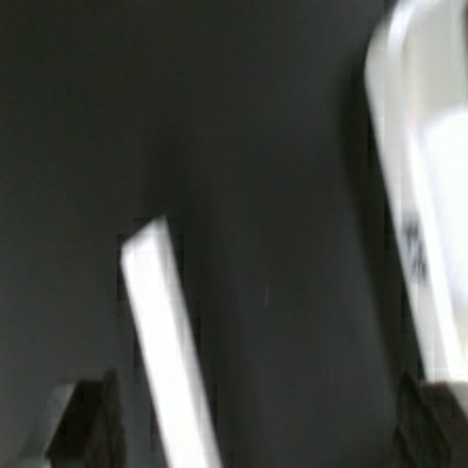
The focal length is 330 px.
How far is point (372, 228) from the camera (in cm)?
21.7
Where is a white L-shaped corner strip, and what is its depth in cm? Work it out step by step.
Location: (149, 264)
Edges: (143, 354), (192, 342)
Span in the image = √((192 − 143)² + (354 − 342)²) = 50 px
Actual span ≈ 2.8 cm
Depth = focal length × actual span ÷ span in the image = 330 × 2.8 ÷ 50 = 18.5 cm
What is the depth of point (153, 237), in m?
0.187
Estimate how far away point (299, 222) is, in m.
0.217
